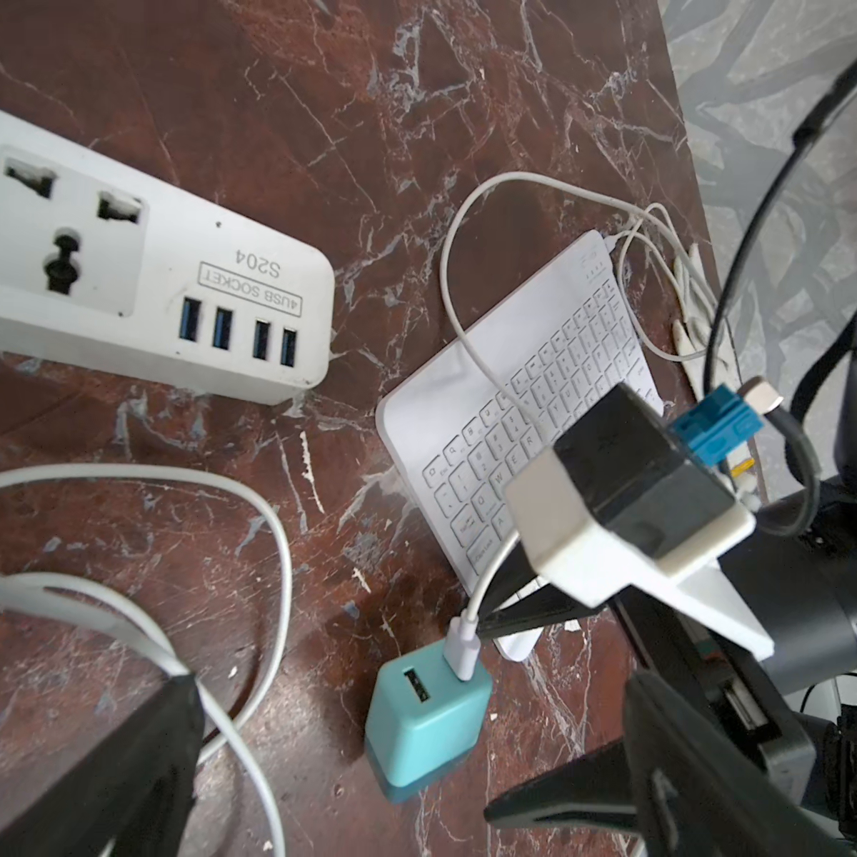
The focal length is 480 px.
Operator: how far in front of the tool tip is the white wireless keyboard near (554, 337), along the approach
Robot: Looks like 23.6 centimetres.
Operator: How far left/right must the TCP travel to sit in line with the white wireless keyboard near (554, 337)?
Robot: 9.2 centimetres right to line up with the white wireless keyboard near (554, 337).
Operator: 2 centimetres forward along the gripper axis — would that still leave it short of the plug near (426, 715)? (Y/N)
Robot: Y
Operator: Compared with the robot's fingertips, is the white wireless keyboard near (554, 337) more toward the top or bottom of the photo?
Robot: The white wireless keyboard near (554, 337) is nearer the top of the photo than the robot's fingertips.
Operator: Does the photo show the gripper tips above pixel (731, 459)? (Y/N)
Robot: N.
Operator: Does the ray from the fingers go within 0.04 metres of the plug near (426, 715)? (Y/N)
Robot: N
